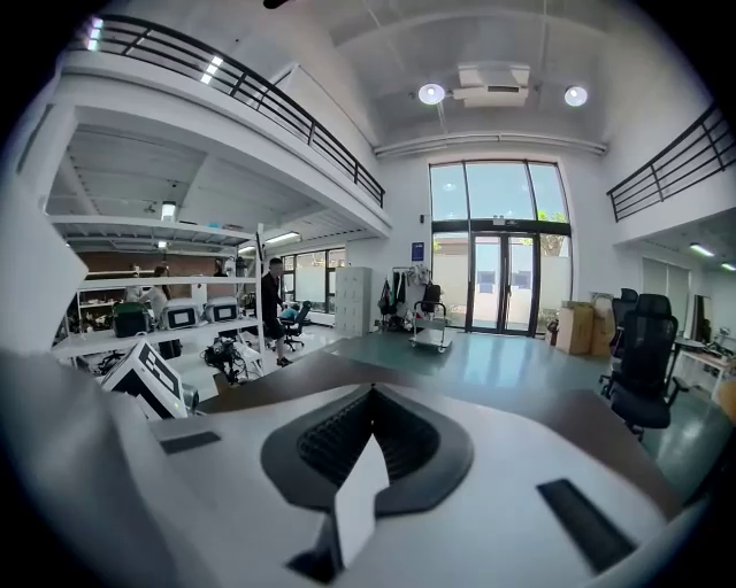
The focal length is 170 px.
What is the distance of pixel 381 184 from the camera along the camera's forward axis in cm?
440.2

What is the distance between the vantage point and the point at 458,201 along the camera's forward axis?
3.859 metres

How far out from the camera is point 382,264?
180.35 inches

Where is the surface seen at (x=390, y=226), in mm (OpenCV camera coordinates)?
(478, -1859, 4340)

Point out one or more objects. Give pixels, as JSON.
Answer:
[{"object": "person", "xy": [274, 301]}]

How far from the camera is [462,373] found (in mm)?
2107

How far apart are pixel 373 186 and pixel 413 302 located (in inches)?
121.68

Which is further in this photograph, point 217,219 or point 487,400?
point 217,219

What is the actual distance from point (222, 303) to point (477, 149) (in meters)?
6.023

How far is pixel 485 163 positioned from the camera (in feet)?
11.271

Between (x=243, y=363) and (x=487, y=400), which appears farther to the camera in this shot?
(x=243, y=363)

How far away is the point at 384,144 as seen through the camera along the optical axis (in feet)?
13.096

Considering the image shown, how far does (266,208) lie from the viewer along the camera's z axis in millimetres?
2949

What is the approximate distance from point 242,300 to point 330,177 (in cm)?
497.4

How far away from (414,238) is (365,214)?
1534 mm

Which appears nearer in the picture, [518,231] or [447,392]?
[447,392]

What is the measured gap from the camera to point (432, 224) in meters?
4.159

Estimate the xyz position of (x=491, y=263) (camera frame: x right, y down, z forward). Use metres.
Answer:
(2.906, -0.835, 3.710)
